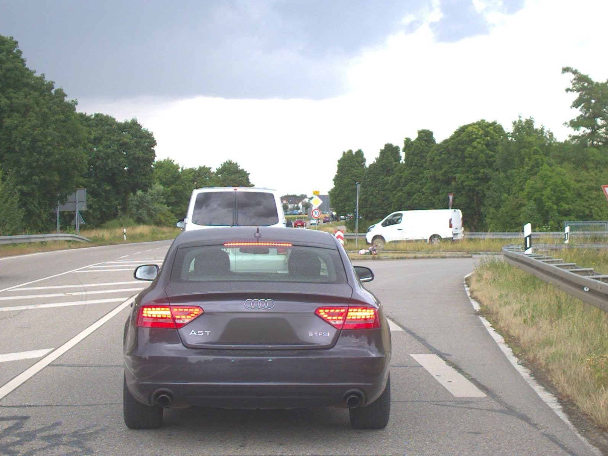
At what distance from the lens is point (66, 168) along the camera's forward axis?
71.4 meters

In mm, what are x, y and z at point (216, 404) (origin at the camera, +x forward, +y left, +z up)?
(8075, 542, -1088)

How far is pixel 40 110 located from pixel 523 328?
2304 inches

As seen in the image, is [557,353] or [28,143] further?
[28,143]

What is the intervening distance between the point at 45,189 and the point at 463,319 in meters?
54.0

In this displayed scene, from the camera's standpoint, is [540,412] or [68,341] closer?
[540,412]

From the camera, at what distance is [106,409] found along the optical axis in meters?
10.1

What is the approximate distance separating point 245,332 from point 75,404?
2.66 meters

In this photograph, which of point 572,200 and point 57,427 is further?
point 572,200

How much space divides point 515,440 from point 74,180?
2619 inches

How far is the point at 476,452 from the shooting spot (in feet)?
27.4

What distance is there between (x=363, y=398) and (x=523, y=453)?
1.11 metres

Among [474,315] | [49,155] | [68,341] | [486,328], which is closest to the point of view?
[68,341]

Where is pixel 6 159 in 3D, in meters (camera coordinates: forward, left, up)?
(68.86, 15.80, 3.64)

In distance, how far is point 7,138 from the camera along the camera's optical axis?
69874 millimetres

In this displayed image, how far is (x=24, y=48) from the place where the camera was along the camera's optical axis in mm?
72807

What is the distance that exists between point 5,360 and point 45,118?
57.9m

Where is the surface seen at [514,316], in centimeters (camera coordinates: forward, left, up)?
(1806, -291, -122)

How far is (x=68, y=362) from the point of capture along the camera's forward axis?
1313 cm

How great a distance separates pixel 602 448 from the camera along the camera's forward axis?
8.48 m

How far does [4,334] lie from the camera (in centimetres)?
1607

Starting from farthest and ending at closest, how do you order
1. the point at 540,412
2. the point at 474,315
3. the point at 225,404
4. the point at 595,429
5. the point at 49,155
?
the point at 49,155 → the point at 474,315 → the point at 540,412 → the point at 595,429 → the point at 225,404

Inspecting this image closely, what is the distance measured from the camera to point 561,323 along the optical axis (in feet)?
49.1
